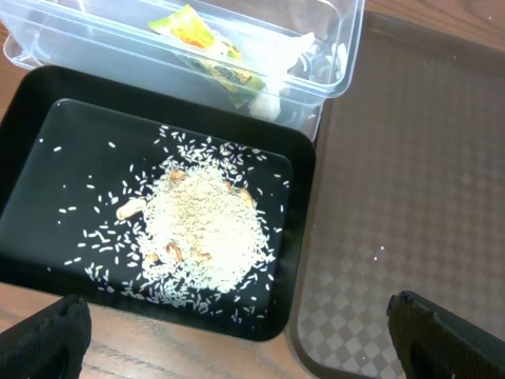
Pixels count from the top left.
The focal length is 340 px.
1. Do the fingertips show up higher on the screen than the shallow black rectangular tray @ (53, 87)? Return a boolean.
false
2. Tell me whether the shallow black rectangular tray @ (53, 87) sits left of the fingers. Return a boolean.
true
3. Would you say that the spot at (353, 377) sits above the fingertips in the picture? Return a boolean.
false
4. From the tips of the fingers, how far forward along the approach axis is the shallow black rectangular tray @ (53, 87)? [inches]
10.2 in
